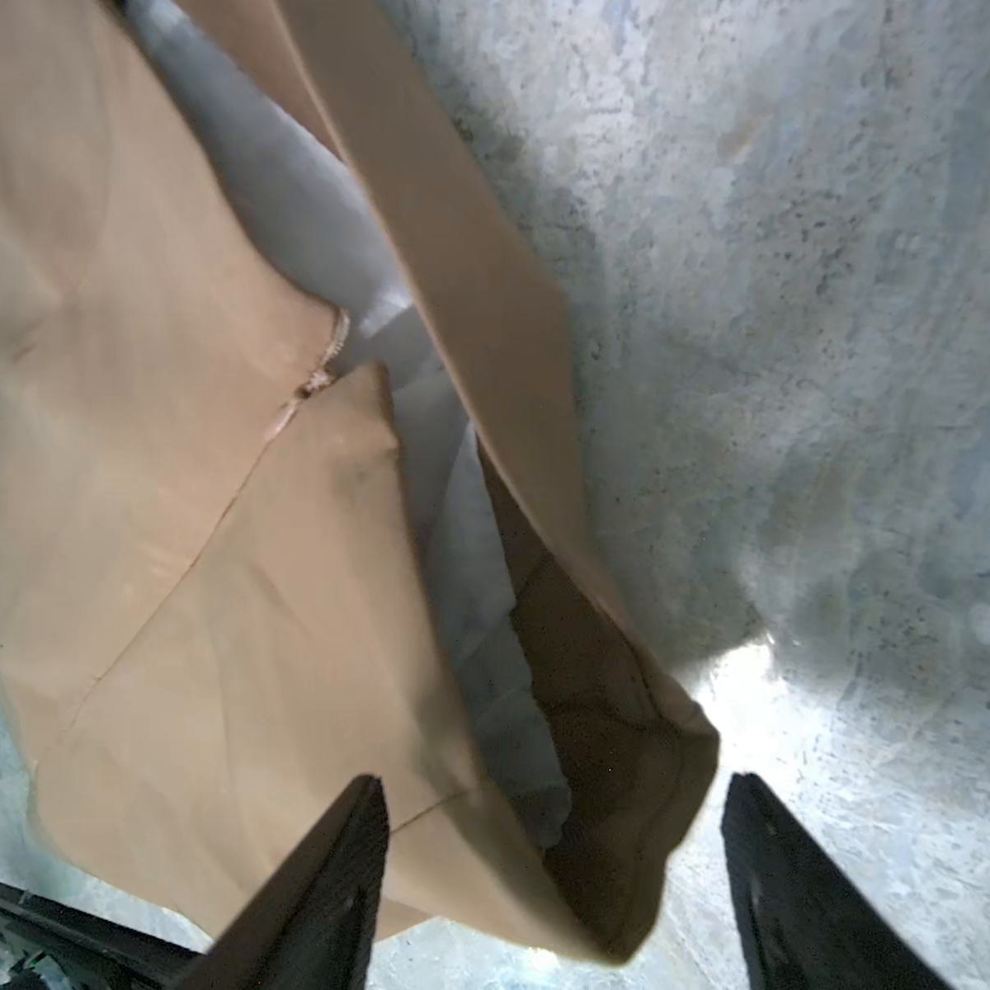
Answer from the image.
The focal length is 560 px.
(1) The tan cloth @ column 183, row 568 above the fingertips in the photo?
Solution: Yes.
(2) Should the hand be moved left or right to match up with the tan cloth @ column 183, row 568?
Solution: That's left.
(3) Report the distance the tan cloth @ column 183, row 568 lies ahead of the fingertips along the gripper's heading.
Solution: Around 7.6 cm forward.
